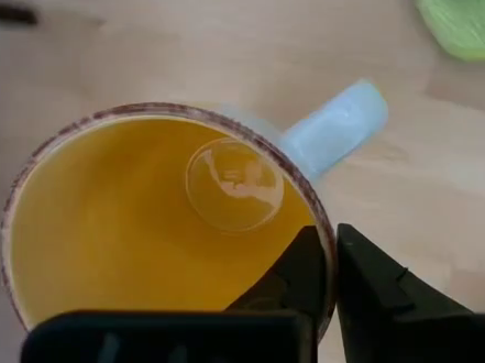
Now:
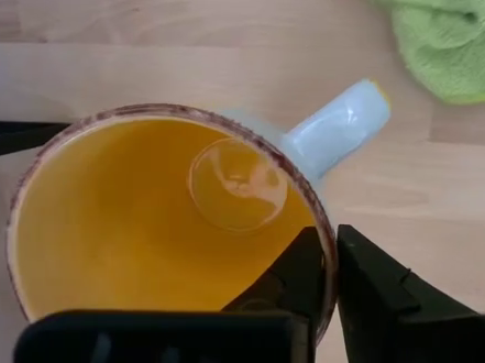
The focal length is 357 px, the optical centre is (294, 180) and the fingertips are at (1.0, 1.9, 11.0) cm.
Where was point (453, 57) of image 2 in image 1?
[469, 3]
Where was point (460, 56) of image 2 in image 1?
[476, 4]
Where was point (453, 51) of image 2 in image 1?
out of view
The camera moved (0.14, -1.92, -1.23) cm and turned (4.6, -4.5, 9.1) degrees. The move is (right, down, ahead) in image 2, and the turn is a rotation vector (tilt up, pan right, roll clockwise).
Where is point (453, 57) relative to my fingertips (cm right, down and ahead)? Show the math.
In image 1: (469, 3)
Lens distortion: small
With the camera's turn undone = (469, 3) rotated by (-4.6, 4.5, -9.1) degrees = (469, 4)
Disparity in y = 4 - 57 = -53 px
Pixels from centre = 4 - 180 = -176 px
Depth = (focal length × move down - pixels from centre × move ahead) / disparity = (357 × (-1.92) - (-176) × (-1.23)) / (-53) = (-685.44 - 216.48) / (-53) = -901.92 / (-53) = 17.0 cm
Right of the camera = (x - centre x) × depth / focal length = (453 - 294) × 17.0 / 357 = 7.6 cm
Down from the camera = (y - centre y) × depth / focal length = (57 - 180) × 17.0 / 357 = -5.9 cm
From the fingertips = (right, down, depth) - fingertips = (7.6, -5.9, 17.0) - (1.0, 1.9, 11.0) = (6.6, -7.8, 6.0) cm
Is that point where the fingertips would close? no
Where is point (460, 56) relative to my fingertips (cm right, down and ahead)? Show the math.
In image 1: (476, 4)
Lens distortion: small
With the camera's turn undone = (476, 4) rotated by (-4.6, 4.5, -9.1) degrees = (476, 4)
Disparity in y = 4 - 56 = -52 px
Pixels from centre = 4 - 180 = -176 px
Depth = (focal length × move down - pixels from centre × move ahead) / disparity = (357 × (-1.92) - (-176) × (-1.23)) / (-52) = (-685.44 - 216.48) / (-52) = -901.92 / (-52) = 17.3 cm
Right of the camera = (x - centre x) × depth / focal length = (460 - 294) × 17.3 / 357 = 8.0 cm
Down from the camera = (y - centre y) × depth / focal length = (56 - 180) × 17.3 / 357 = -6.0 cm
From the fingertips = (right, down, depth) - fingertips = (8.0, -6.0, 17.3) - (1.0, 1.9, 11.0) = (7.0, -7.9, 6.3) cm
Is that point where the fingertips would close? no
